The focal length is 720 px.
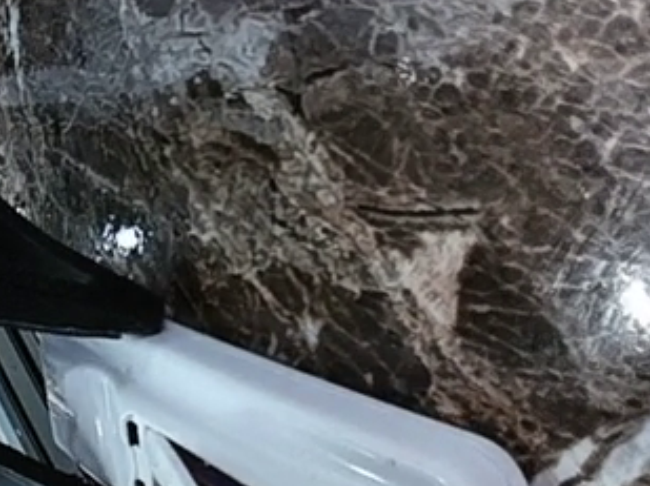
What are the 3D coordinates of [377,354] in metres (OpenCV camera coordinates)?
(0.009, 0.018, 0.115)

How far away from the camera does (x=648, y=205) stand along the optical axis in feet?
0.262

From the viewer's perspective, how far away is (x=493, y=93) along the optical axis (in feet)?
0.301

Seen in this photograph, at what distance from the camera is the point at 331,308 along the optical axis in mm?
121

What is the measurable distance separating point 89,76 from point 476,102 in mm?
107

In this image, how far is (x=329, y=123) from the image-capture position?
0.114 meters

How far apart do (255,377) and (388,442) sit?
0.032 metres

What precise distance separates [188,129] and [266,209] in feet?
0.086

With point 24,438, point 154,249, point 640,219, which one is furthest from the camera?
point 24,438

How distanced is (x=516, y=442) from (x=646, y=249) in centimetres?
3.4

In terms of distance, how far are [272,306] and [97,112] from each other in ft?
0.229

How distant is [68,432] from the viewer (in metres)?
0.167

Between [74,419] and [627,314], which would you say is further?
[74,419]

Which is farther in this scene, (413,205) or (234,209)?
(234,209)

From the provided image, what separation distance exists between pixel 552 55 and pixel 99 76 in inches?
4.46

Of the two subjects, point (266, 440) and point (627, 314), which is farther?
point (266, 440)

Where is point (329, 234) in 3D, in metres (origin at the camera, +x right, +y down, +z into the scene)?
(0.001, -0.001, 0.118)

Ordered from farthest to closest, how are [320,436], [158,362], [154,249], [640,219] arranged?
1. [154,249]
2. [158,362]
3. [320,436]
4. [640,219]

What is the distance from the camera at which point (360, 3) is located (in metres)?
0.104

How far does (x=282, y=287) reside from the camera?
128mm

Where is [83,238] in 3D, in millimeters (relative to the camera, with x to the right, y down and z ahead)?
(-63, -1, 181)

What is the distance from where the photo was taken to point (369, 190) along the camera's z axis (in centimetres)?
11.0

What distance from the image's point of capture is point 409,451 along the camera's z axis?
0.092 m
